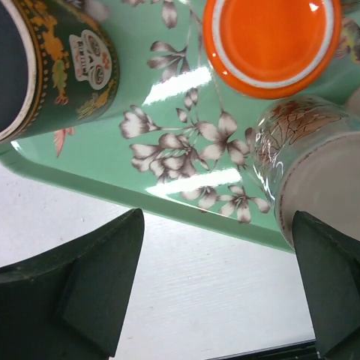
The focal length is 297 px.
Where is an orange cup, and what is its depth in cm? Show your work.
Position in the image: (270, 34)
Opposite edges: (206, 49), (336, 49)
Span in pixels = 336 - 206 = 130 px
True span ≈ 7.7 cm
Distance = focal length · true span / span in pixels = 297 · 7.7 / 130 = 17.6 cm
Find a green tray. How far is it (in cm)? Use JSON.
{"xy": [136, 196], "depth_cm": 29.8}
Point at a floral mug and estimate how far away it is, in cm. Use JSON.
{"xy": [345, 181], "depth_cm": 14.7}
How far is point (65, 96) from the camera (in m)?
0.192
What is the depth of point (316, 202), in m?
0.150
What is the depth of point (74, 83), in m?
0.197
